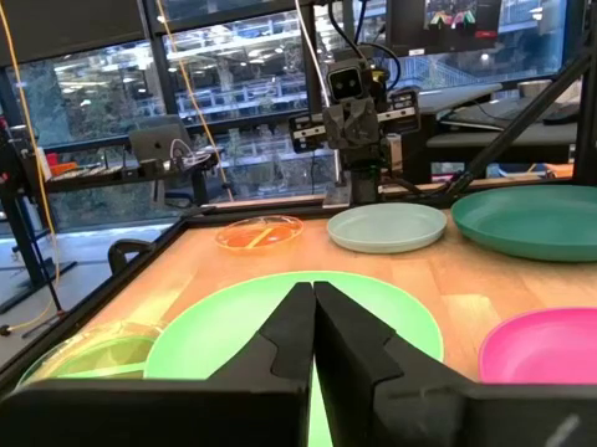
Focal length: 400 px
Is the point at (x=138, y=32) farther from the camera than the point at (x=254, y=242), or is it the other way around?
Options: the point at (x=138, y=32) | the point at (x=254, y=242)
the point at (x=138, y=32)
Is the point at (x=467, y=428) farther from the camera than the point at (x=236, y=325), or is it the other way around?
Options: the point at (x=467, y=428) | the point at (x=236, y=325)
the point at (x=236, y=325)
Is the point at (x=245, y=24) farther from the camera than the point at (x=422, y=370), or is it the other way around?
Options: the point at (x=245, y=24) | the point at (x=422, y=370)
the point at (x=245, y=24)
